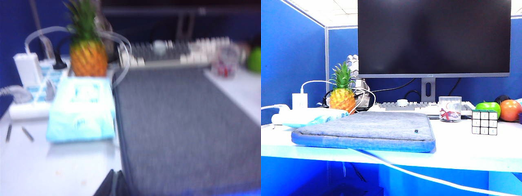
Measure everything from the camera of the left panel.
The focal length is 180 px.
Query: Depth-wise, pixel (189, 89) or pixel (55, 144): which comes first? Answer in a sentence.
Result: The nearer one is pixel (55, 144).
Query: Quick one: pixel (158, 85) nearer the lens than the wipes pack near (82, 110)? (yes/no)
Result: No.
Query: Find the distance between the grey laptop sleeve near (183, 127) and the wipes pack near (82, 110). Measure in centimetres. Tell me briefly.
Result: Approximately 19.0 centimeters.
